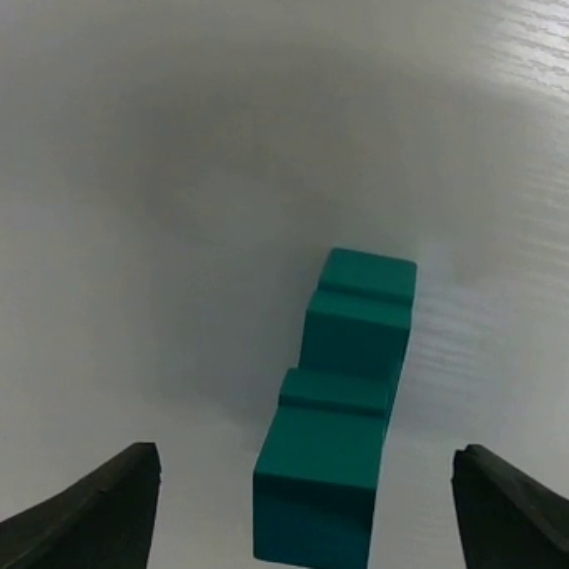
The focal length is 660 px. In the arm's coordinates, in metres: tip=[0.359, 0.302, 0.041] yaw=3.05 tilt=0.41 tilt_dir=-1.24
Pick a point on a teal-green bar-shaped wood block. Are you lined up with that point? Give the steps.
Teal-green bar-shaped wood block: at (318, 458)
Where the gripper would land: (305, 452)
Offset right in the picture ≈ 0.004 m
Offset up in the picture ≈ 0.006 m
Picture right, in the arm's axes = (cos(yaw), sin(yaw)) = (cos(3.05), sin(3.05)) = (-0.996, 0.091)
Picture up, in the arm's axes = (-sin(yaw), cos(yaw)) = (-0.091, -0.996)
Move = offset right × picture right + offset up × picture up = 0.004 × (-0.996, 0.091) + 0.006 × (-0.091, -0.996) = (-0.005, -0.006) m
Target = tip + move = (0.359, 0.302) + (-0.005, -0.006) = (0.354, 0.296) m
Distance to move = √((-0.005)² + (-0.006)²) = 0.008 m
Lined up (within 0.02 m)? 0.008 < 0.02, so yes
